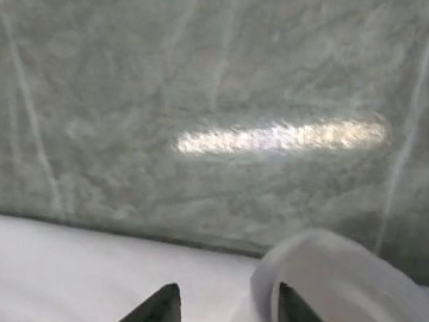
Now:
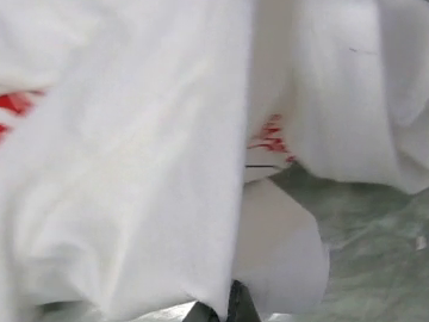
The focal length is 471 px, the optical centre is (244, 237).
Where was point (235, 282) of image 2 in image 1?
moved
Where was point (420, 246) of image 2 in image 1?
out of view
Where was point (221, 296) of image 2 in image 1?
moved
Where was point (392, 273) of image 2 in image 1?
out of view
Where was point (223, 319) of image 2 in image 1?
on the gripper
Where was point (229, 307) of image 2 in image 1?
on the gripper
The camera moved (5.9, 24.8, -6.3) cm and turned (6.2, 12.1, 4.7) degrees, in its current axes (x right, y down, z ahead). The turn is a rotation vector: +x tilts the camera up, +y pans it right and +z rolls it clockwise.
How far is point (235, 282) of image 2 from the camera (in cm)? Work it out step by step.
In image 1: it moved, so can't triangulate
Depth by eye ≈ 14.4 cm
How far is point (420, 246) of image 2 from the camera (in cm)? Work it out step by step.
In image 1: out of view, so can't triangulate
Depth by eye ≈ 24.4 cm
